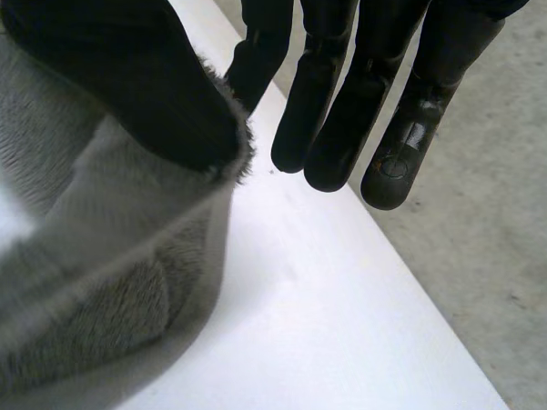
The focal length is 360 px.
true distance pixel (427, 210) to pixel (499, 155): 0.133 m
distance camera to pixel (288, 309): 0.297 m
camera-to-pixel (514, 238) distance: 0.539 m
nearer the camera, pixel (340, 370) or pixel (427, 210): pixel (340, 370)
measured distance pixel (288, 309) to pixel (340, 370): 0.068 m
